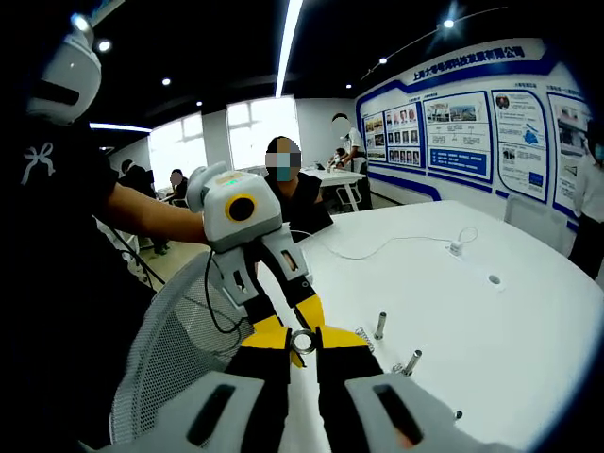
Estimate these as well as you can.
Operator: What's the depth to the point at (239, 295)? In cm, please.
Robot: 16.0 cm
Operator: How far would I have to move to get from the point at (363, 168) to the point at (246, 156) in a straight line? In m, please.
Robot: 2.923 m
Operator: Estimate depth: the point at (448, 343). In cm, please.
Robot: 24.0 cm
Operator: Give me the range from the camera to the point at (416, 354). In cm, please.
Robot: 19.5 cm
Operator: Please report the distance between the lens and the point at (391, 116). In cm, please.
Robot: 295.6 cm
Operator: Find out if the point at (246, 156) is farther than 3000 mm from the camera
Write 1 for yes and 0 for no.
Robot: 1
